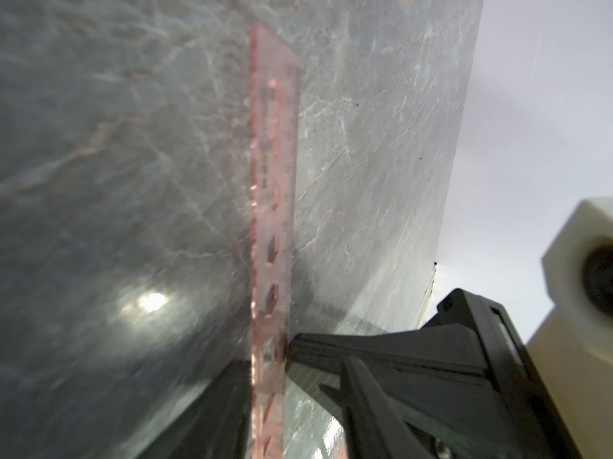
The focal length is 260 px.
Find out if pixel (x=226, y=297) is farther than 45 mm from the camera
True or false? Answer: true
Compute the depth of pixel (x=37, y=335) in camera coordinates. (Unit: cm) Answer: 4.5 cm
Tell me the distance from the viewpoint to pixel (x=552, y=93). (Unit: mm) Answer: 364 mm
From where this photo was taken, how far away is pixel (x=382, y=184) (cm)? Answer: 18.0 cm
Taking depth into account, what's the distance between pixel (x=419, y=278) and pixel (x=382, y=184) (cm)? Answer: 28.3 cm
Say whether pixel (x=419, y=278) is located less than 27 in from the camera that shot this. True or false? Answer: true
